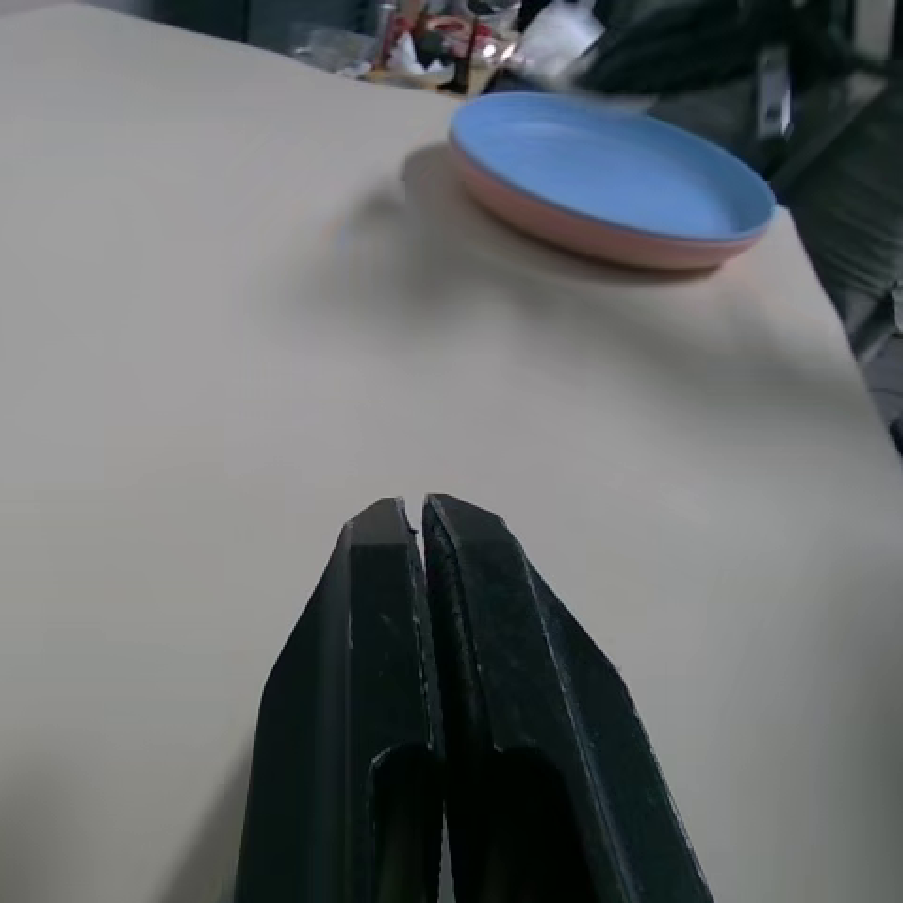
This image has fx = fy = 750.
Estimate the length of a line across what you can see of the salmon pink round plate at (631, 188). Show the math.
Real span ~ 17.9 cm
Edge pixels: (449, 143), (769, 223)
Span in the image = sqrt((769 - 449)**2 + (223 - 143)**2) = 330 px
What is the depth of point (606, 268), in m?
0.37
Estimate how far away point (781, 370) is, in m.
0.33
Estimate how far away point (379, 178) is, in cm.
41.5
